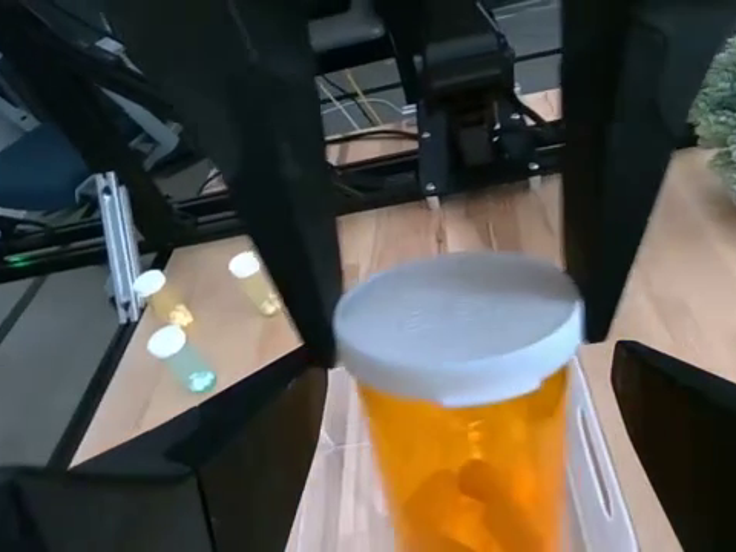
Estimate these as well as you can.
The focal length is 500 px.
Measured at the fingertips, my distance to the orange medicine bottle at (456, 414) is 4 cm.
